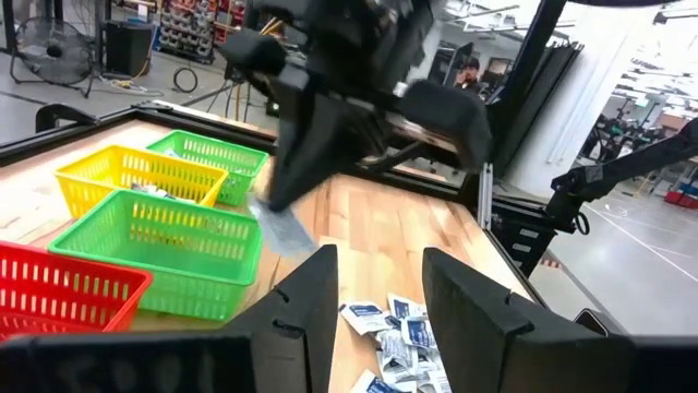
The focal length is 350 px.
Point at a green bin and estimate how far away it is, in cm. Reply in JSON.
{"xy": [185, 240], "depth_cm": 39.1}
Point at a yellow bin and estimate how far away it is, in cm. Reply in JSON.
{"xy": [117, 167], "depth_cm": 47.6}
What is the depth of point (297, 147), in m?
0.217
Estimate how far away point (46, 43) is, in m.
3.017
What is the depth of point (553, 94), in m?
3.593
